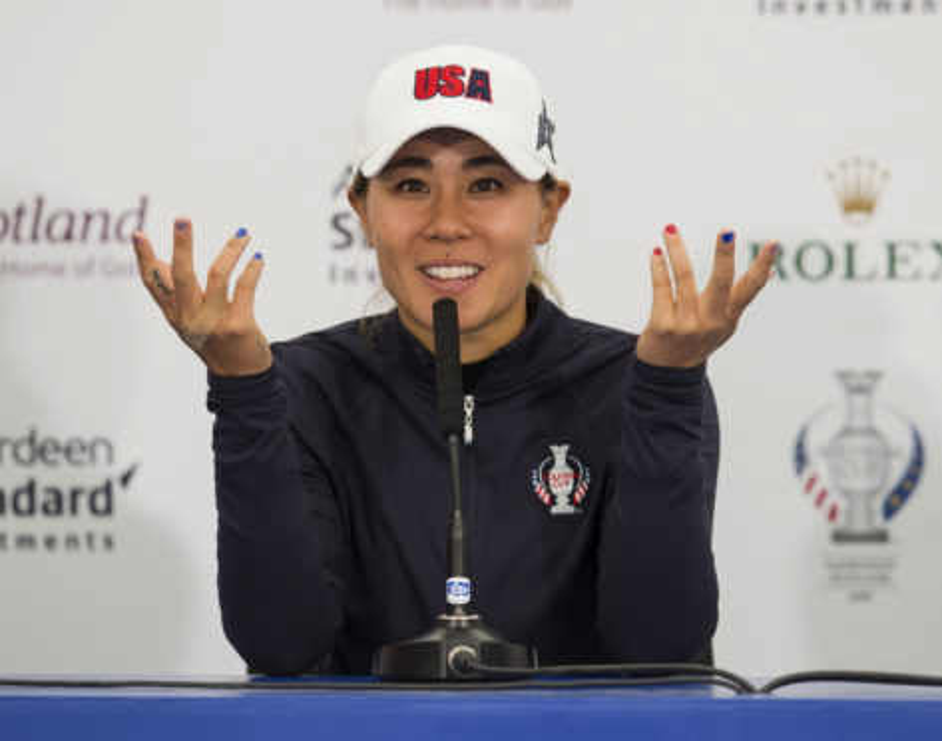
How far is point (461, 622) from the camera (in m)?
7.995
